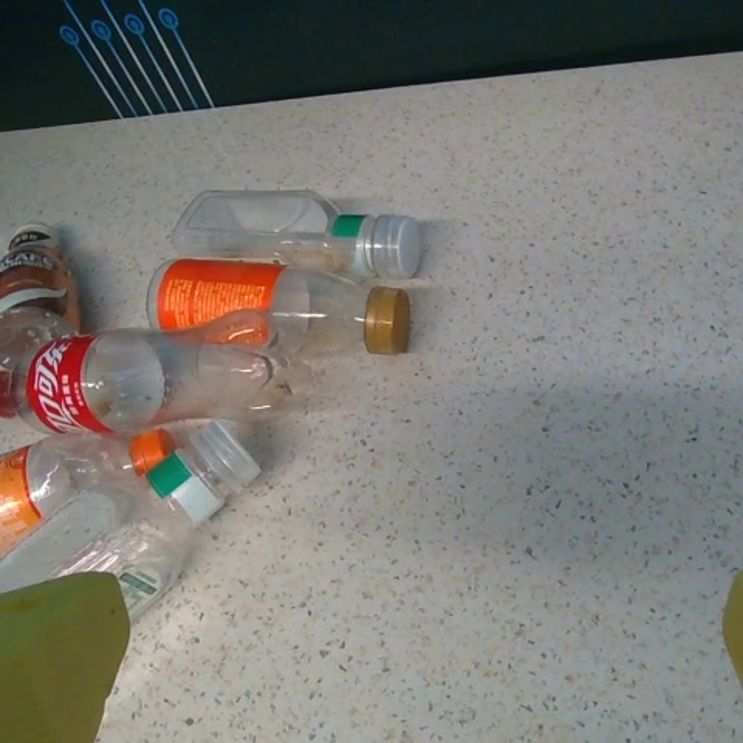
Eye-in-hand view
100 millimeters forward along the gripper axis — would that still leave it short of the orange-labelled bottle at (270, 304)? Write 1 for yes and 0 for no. 1
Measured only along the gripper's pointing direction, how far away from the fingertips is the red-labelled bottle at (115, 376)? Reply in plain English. Looking down the gripper's axis, the fingertips are behind the red-labelled bottle at (115, 376) by 23.6 centimeters.
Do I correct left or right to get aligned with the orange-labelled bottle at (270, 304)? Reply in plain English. To reach the orange-labelled bottle at (270, 304), the hand has to go left.
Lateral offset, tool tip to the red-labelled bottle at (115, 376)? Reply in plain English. Taken left-right from the claw, the red-labelled bottle at (115, 376) is located 17.1 centimeters left.
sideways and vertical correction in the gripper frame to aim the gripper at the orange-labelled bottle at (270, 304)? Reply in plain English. The alignment correction needed for the orange-labelled bottle at (270, 304) in gripper coordinates is 8.6 centimeters left and 4.5 centimeters down.
